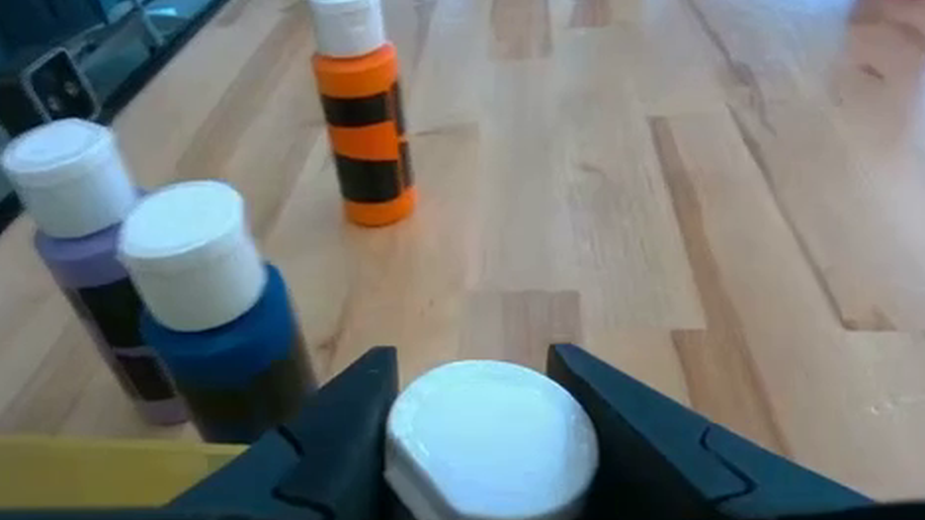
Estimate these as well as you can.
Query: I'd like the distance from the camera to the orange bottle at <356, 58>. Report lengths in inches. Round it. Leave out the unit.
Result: 10
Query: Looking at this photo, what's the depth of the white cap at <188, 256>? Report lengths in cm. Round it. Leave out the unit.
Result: 12
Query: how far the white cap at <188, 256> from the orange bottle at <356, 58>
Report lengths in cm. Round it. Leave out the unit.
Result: 14
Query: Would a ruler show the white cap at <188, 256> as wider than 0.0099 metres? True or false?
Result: True.
